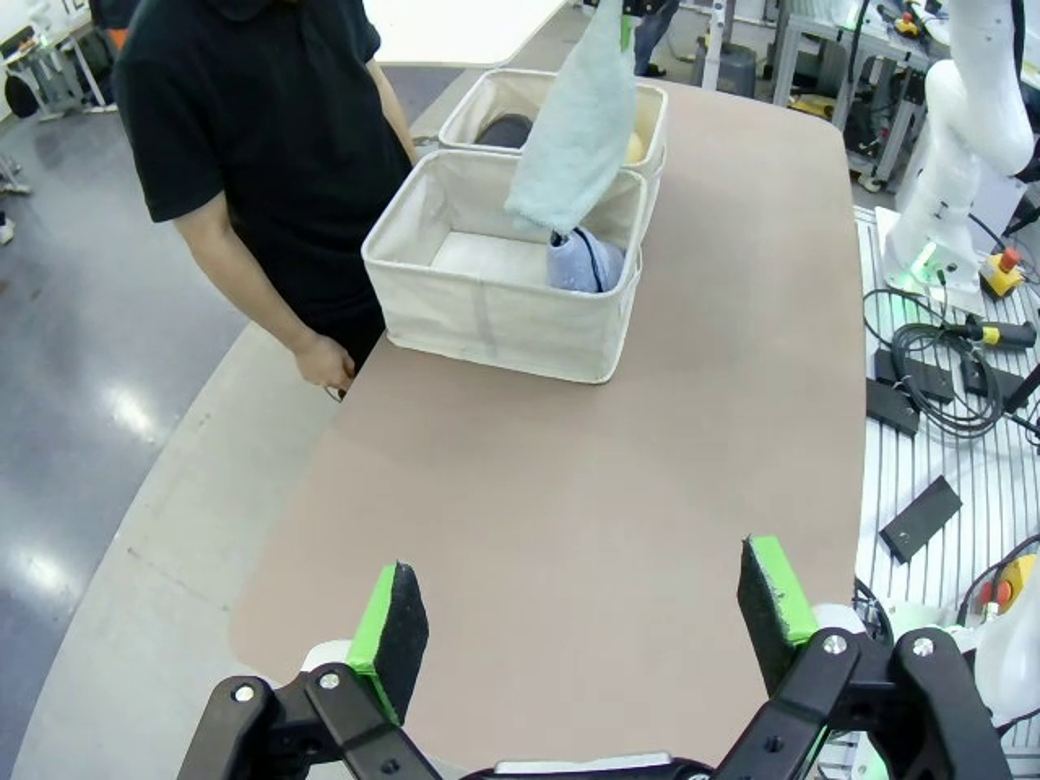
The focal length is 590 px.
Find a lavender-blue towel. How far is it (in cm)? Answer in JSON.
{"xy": [580, 262], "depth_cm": 54.9}
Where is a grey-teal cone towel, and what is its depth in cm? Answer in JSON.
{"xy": [577, 121], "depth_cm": 47.1}
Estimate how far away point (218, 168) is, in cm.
64.5
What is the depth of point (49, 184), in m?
2.750
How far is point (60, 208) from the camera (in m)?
2.564
